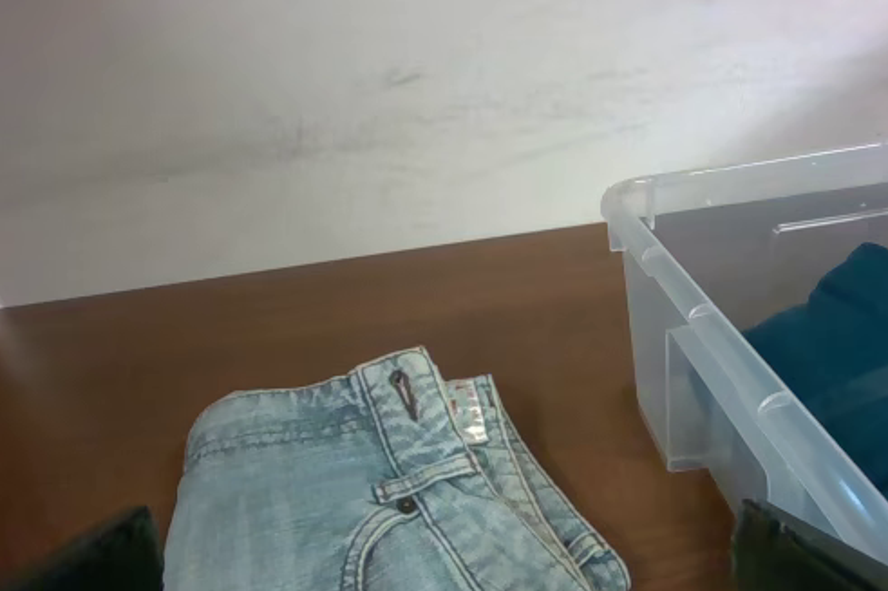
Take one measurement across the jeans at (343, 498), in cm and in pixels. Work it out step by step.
True size ≈ 19.4 cm
Opposite edges: (178, 498), (568, 498)
Size in pixels = 568 − 178 = 390 px
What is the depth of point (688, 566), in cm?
26.7
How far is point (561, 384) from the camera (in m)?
0.395
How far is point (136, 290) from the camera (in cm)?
64.9
